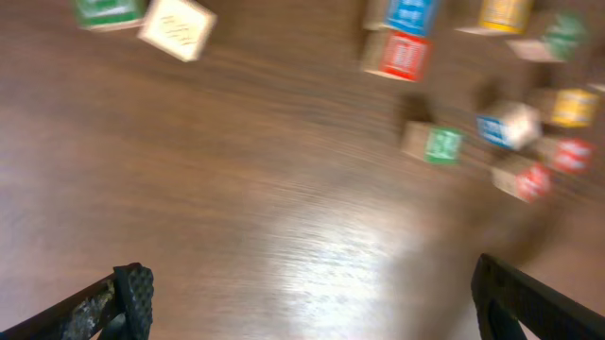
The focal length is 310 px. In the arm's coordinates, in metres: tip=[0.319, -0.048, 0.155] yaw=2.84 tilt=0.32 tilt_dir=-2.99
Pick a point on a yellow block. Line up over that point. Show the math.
Yellow block: pixel (577, 100)
Spot straight below the gripper: (243, 150)
Gap right in the picture ≈ 0.311 m
Gap up in the picture ≈ 0.037 m
Picture right, in the arm's axes = (cos(yaw), sin(yaw)) = (cos(2.84), sin(2.84)) = (-0.955, 0.297)
Picture up, in the arm's axes = (-sin(yaw), cos(yaw)) = (-0.297, -0.955)
Move = gap right × picture right + gap up × picture up = 0.311 × (-0.955, 0.297) + 0.037 × (-0.297, -0.955) = (-0.308, 0.057) m
New position = tip + move = (0.319, -0.048) + (-0.308, 0.057) = (0.011, 0.009) m
Length of the move = √((-0.308)² + 0.057²) = 0.313 m
Lined up to begin with (within 0.02 m)? 0.313 ≥ 0.02, so no
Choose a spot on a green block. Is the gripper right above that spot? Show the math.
Green block: pixel (444, 143)
Spot straight below the gripper: (243, 150)
Gap right in the picture ≈ 0.168 m
Gap up in the picture ≈ 0.003 m
Picture right, in the arm's axes = (cos(yaw), sin(yaw)) = (cos(2.84), sin(2.84)) = (-0.955, 0.297)
Picture up, in the arm's axes = (-sin(yaw), cos(yaw)) = (-0.297, -0.955)
Move = gap right × picture right + gap up × picture up = 0.168 × (-0.955, 0.297) + 0.003 × (-0.297, -0.955) = (-0.161, 0.047) m
New position = tip + move = (0.319, -0.048) + (-0.161, 0.047) = (0.158, -0.001) m
Length of the move = √((-0.161)² + 0.047²) = 0.168 m
Lined up (within 0.02 m)? 0.168 ≥ 0.02, so no
